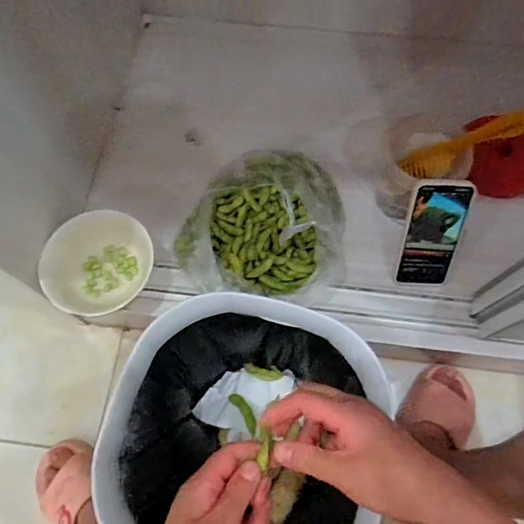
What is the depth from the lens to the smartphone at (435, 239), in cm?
61.4
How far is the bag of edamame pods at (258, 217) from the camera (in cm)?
66.6
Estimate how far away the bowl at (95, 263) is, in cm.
65.3
